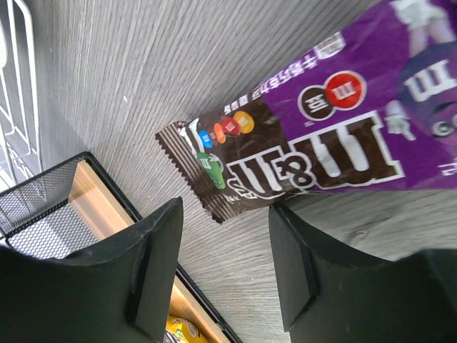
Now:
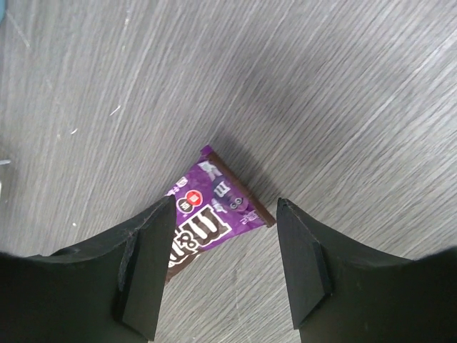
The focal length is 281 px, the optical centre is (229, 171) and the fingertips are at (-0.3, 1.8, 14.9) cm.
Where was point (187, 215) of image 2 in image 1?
[314, 124]
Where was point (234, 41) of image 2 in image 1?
out of view
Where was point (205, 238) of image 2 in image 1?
[333, 176]
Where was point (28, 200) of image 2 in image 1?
[72, 52]
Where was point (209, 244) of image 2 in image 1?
[336, 187]
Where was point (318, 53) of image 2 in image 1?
out of view
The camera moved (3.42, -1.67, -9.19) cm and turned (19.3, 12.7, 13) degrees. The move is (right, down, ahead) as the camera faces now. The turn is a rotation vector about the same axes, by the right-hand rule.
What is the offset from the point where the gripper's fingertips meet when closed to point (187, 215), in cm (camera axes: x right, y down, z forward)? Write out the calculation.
Same point in image 1: (314, 124)
Lens distortion: small
Corrected for the turn = (314, 124) rotated by (-19.3, -12.7, -13) degrees = (247, 209)
Shift in x = 247 - 187 = 60 px
Pixels from centre = 247 - 229 = 18 px
Depth = (focal length × move right - pixels from centre × move ahead) / shift = (281 × 3.42 - 18 × (-9.19)) / 60 = (961.02 - (-165.42)) / 60 = 1126.44 / 60 = 18.8 cm
Right of the camera = (x - centre x) × depth / focal length = (187 - 229) × 18.8 / 281 = -2.8 cm
Down from the camera = (y - centre y) × depth / focal length = (215 - 171) × 18.8 / 281 = 2.9 cm
From the fingertips = (right, down, depth) - fingertips = (-2.8, 2.9, 18.8) - (-0.3, 1.8, 14.9) = (-2.5, 1.1, 3.9) cm
Would the fingertips close on that exact spot? no
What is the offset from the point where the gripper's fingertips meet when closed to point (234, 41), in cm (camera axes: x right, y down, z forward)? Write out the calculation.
Same point in image 1: out of view, so can't triangulate
Estimated depth ≈ 15.5 cm
Right of the camera = (x - centre x) × depth / focal length = (234 - 229) × 15.5 / 281 = 0.3 cm
Down from the camera = (y - centre y) × depth / focal length = (41 - 171) × 15.5 / 281 = -7.2 cm
From the fingertips = (right, down, depth) - fingertips = (0.3, -7.2, 15.5) - (-0.3, 1.8, 14.9) = (0.6, -9.0, 0.6) cm
Would the fingertips close on that exact spot? no
